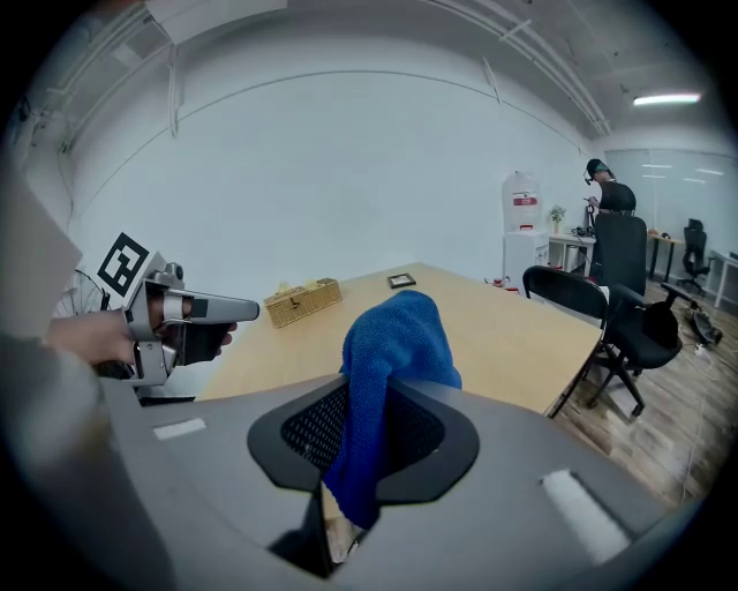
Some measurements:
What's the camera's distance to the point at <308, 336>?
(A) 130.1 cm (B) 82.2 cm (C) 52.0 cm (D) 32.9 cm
(C) 52.0 cm

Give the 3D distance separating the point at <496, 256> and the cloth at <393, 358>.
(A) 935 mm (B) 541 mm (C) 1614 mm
(C) 1614 mm

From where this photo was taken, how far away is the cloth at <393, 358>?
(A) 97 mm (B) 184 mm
(A) 97 mm

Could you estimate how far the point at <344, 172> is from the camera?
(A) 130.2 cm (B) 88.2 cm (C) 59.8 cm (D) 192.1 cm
(B) 88.2 cm

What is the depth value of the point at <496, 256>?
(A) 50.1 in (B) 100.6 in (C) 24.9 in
(A) 50.1 in

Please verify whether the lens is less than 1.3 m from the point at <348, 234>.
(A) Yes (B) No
(A) Yes

